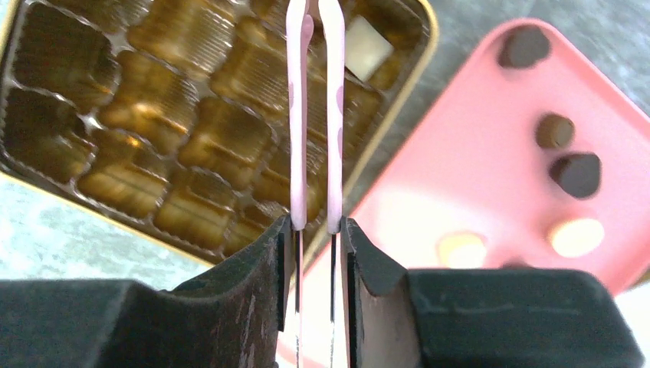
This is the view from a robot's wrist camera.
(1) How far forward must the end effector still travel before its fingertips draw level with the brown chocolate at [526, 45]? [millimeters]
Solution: 116
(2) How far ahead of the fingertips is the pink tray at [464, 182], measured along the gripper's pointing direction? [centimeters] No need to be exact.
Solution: 8
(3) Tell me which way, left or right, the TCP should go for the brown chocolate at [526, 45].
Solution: right
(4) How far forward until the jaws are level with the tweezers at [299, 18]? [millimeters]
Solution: 42
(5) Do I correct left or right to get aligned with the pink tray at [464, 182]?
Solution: right
